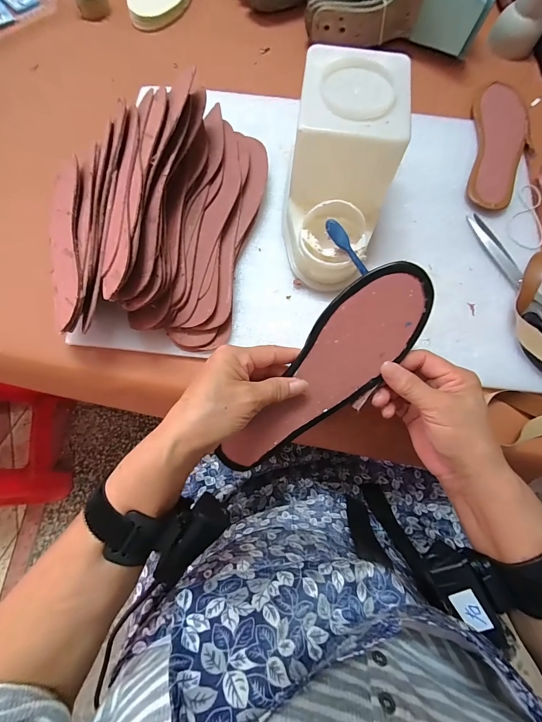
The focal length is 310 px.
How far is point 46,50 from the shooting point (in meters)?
0.456

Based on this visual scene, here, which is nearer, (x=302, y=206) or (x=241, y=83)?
(x=302, y=206)

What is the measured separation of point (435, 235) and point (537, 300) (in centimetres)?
13.0

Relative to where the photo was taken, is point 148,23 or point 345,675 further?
point 148,23

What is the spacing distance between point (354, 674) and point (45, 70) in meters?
0.748

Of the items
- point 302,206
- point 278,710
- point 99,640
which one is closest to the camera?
point 278,710

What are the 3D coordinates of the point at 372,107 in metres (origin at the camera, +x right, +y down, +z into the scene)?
(0.089, -0.221, 0.273)

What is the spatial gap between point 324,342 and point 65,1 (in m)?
0.683

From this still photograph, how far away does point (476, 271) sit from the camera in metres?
0.356

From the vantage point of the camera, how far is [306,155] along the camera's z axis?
28.5 cm

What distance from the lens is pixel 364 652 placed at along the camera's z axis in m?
0.191

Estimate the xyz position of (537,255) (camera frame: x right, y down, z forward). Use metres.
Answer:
(0.299, -0.118, 0.351)

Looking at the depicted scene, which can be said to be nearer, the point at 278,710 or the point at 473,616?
the point at 278,710

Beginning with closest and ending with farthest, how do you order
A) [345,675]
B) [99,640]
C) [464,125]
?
[345,675] → [99,640] → [464,125]

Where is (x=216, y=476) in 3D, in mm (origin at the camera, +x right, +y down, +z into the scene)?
(-71, 151, 409)

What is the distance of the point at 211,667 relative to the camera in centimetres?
15.9

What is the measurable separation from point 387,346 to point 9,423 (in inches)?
49.67

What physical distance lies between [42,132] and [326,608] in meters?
0.647

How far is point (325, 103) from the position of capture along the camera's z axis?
0.904ft

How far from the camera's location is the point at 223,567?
0.977 feet

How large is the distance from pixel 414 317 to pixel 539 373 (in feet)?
0.602

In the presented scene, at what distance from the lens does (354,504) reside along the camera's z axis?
0.419 meters

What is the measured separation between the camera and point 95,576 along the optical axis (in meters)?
0.205
